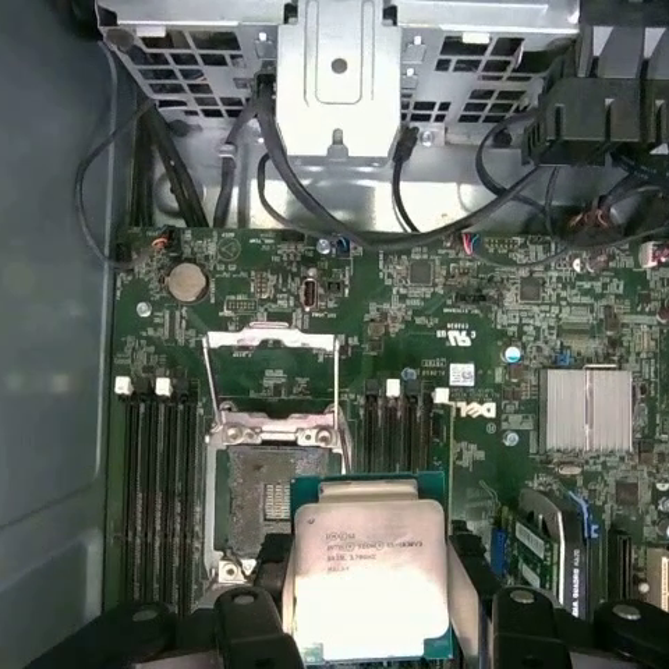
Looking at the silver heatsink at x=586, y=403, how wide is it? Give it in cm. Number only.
4.6
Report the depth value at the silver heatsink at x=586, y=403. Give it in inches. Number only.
11.0
